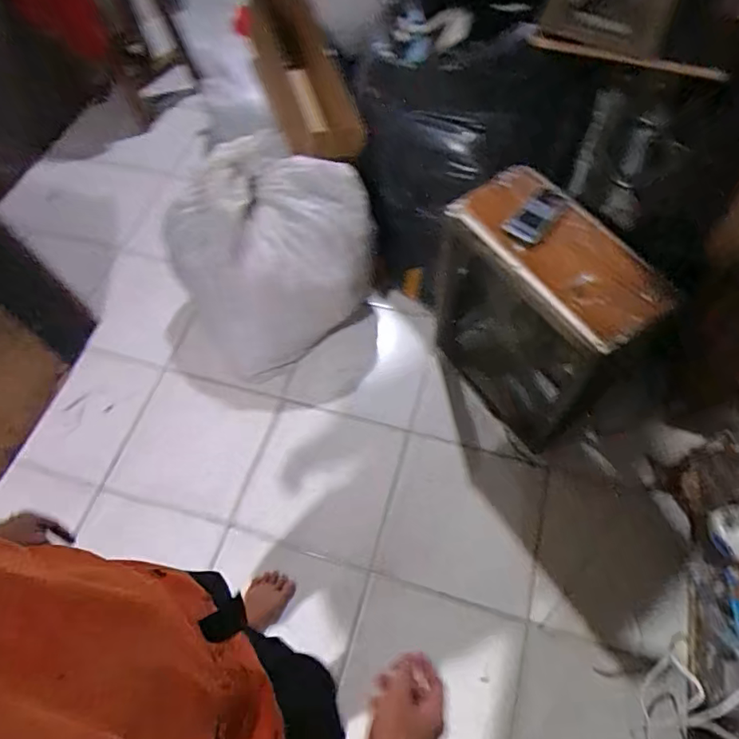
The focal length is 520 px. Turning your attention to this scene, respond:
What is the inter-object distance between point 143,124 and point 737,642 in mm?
2713

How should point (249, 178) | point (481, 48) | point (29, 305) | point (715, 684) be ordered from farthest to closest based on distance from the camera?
point (29, 305) → point (249, 178) → point (481, 48) → point (715, 684)

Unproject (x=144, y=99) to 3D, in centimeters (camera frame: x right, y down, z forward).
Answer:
(-97.5, -117.3, 226.3)

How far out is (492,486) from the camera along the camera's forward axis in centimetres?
145.7

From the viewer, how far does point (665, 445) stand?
4.541 ft

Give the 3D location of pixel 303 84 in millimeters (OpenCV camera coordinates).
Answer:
(-214, -928, 1695)

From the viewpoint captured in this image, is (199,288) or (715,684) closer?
(715,684)

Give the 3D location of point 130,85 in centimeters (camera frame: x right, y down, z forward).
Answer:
(-102.2, -121.3, 222.9)

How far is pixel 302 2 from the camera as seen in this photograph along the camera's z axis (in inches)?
60.42

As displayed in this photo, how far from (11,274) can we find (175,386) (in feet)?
1.878

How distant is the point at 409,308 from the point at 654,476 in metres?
0.859

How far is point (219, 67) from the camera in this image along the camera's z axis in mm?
1915

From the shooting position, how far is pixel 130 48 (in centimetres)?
214.5

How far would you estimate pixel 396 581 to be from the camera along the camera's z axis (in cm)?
134.7

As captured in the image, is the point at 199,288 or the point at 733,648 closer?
the point at 733,648

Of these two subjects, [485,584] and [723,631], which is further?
[485,584]

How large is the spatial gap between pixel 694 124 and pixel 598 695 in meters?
1.520

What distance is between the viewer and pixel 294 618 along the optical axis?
4.240 feet

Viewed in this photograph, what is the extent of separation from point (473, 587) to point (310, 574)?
423 mm

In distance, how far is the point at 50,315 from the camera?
1.602 metres

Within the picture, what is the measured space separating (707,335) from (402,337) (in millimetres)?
843

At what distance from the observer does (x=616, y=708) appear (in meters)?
1.190

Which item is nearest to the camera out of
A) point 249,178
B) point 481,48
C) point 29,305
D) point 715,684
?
point 715,684
